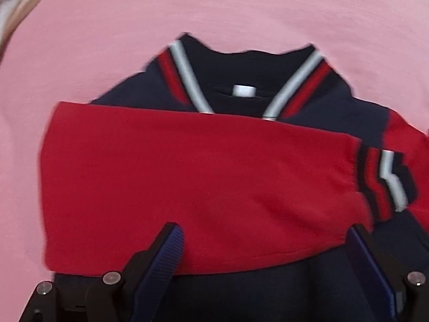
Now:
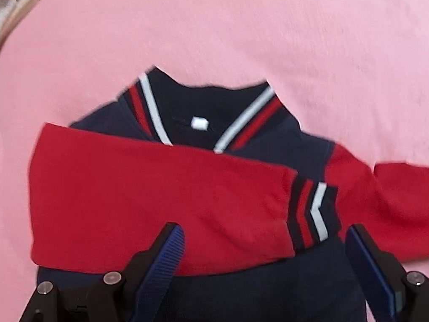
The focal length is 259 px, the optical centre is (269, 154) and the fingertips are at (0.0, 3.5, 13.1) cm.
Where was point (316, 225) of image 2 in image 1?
[393, 194]
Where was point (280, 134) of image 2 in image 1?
[334, 100]
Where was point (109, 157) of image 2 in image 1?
[137, 133]
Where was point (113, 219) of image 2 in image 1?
[144, 208]
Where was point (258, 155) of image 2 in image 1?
[314, 123]
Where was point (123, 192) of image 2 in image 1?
[156, 173]
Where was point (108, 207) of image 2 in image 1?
[138, 193]
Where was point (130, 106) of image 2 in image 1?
[161, 75]
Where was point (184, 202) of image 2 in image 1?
[233, 180]
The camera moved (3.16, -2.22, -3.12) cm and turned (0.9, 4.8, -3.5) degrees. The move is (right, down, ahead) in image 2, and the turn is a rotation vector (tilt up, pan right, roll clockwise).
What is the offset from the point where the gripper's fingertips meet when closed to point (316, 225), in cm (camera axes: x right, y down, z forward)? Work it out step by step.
Match in image 1: (393, 194)
Lens distortion: too large to triangulate
Estimated depth ≈ 21.7 cm
Right of the camera ≈ 4.1 cm
Down from the camera ≈ 6.1 cm
From the fingertips = (right, down, depth) - fingertips = (4.1, 6.1, 21.7) - (0.0, 3.5, 13.1) = (4.1, 2.6, 8.6) cm
If I closed now, would that point be between the fingertips? no
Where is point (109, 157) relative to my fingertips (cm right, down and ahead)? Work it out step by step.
Match in image 1: (137, 133)
Lens distortion: too large to triangulate
Estimated depth ≈ 19.6 cm
Right of the camera ≈ -14.0 cm
Down from the camera ≈ 0.3 cm
From the fingertips = (right, down, depth) - fingertips = (-14.0, 0.3, 19.6) - (0.0, 3.5, 13.1) = (-14.0, -3.2, 6.5) cm
If I closed now, would that point be between the fingertips? no
